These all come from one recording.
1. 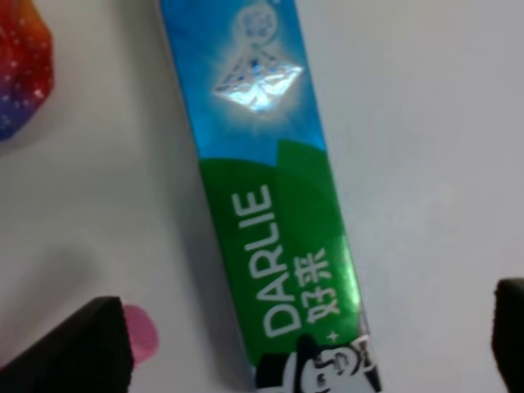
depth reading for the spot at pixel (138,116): 219 millimetres.
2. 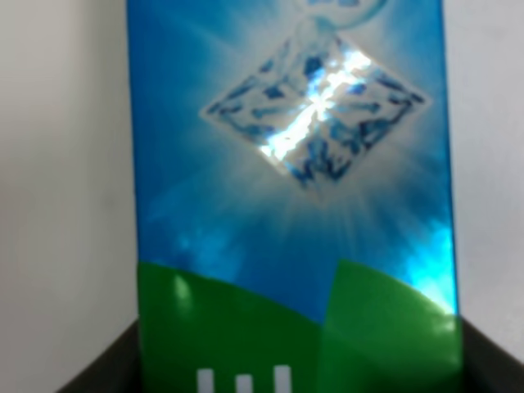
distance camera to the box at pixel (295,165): 79 millimetres.
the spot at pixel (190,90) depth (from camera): 79 millimetres.
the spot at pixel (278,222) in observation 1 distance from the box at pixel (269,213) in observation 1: 5 millimetres.
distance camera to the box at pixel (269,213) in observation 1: 197 millimetres.
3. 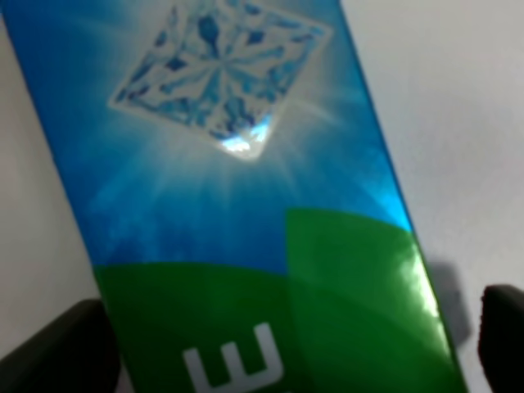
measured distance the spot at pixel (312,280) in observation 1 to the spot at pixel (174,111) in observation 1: 96 millimetres.
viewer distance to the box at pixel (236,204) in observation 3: 84 millimetres.
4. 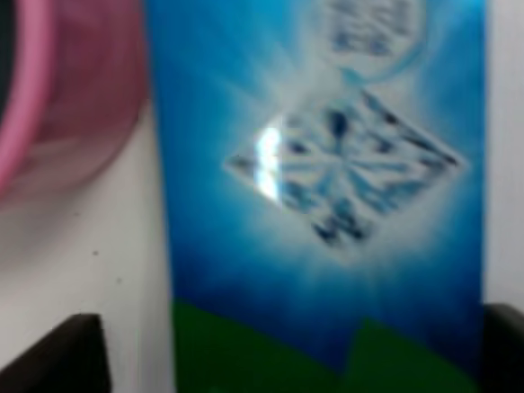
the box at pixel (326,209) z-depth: 81 millimetres.
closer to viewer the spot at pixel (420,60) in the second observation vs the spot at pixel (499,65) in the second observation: The spot at pixel (420,60) in the second observation.
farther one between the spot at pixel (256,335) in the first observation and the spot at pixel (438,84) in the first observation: The spot at pixel (438,84) in the first observation.
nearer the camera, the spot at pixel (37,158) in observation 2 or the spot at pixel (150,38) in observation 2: The spot at pixel (150,38) in observation 2.
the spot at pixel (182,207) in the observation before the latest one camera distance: 83 millimetres.
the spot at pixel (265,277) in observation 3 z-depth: 84 millimetres.
